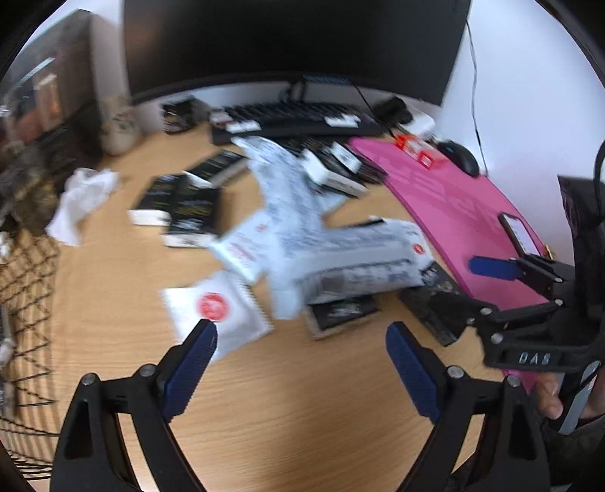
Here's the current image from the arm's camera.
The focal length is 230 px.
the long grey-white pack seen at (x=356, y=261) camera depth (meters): 0.145
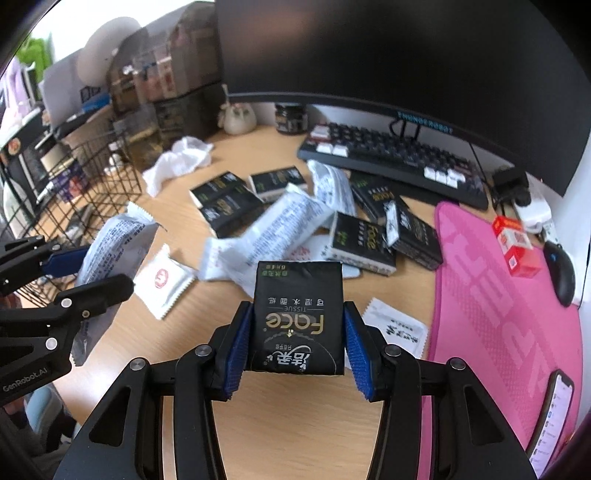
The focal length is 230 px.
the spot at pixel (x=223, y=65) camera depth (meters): 0.236
